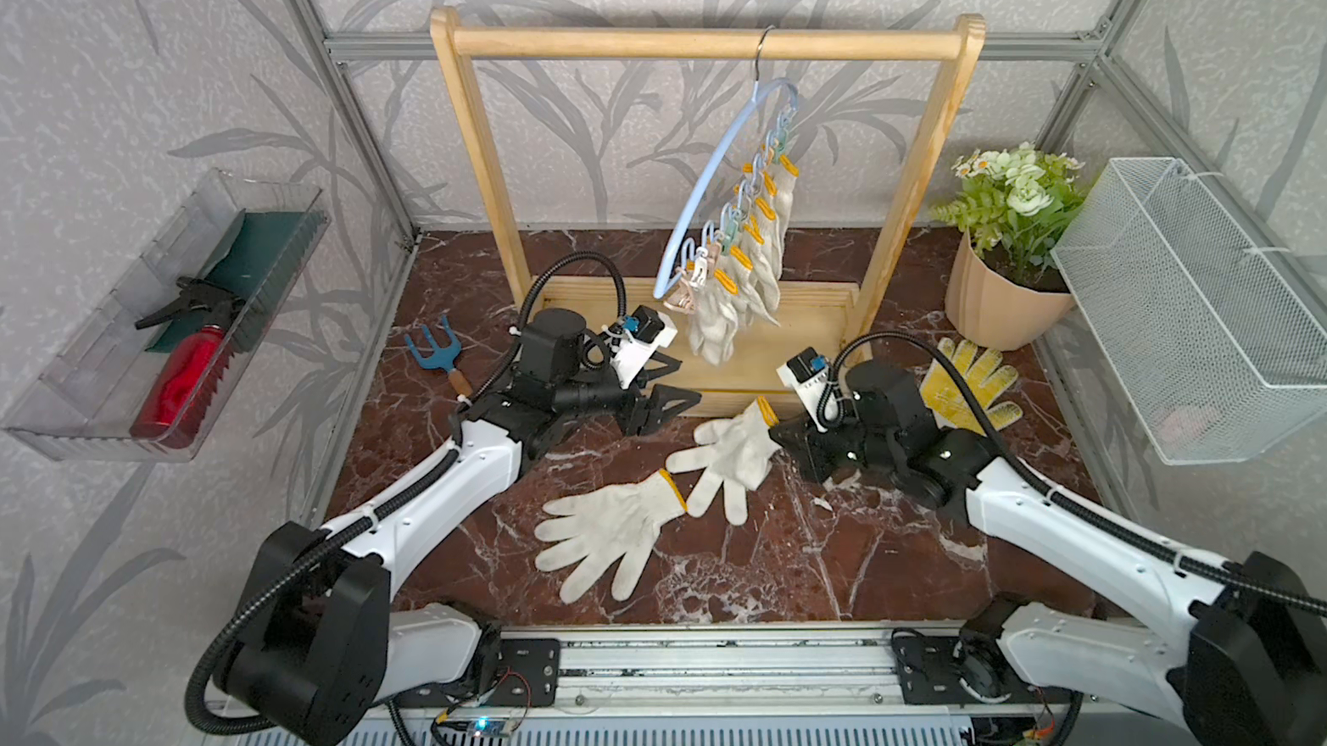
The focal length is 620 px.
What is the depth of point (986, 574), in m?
0.827
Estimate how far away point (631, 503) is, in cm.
87.0
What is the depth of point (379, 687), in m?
0.455
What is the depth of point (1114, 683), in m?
0.527
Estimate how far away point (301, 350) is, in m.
0.942
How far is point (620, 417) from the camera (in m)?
0.730
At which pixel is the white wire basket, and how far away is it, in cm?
(1206, 342), 64.8 cm
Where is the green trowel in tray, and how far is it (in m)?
(258, 253), 0.771 m
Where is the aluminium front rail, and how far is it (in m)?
(701, 674), 0.764 m
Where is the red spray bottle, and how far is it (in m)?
(179, 392), 0.601 m
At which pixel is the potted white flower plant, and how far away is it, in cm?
(1005, 288), 91.0 cm
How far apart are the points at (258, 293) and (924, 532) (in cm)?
87.6
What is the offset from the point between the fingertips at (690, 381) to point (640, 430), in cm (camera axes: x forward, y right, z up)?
-5.4, -6.0, -4.8
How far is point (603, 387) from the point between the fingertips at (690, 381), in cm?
12.7
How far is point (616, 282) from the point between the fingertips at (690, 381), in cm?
17.8
